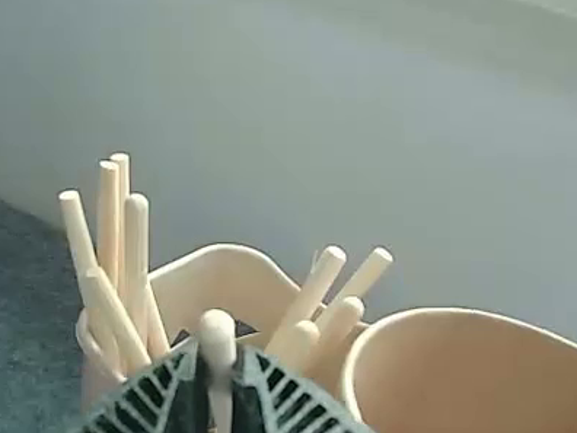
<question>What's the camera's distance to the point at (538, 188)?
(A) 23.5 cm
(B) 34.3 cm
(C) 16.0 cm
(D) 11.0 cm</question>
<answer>B</answer>
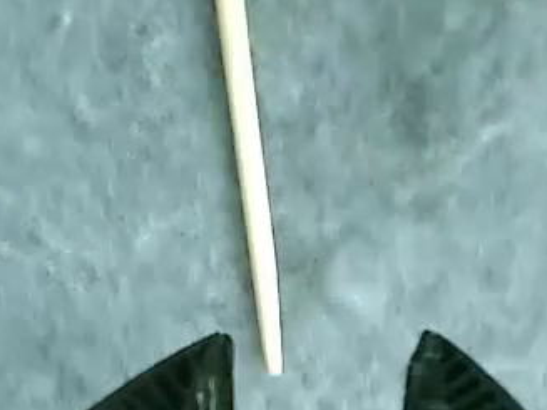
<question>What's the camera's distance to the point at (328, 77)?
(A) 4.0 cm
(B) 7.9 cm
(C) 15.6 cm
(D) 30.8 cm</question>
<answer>C</answer>
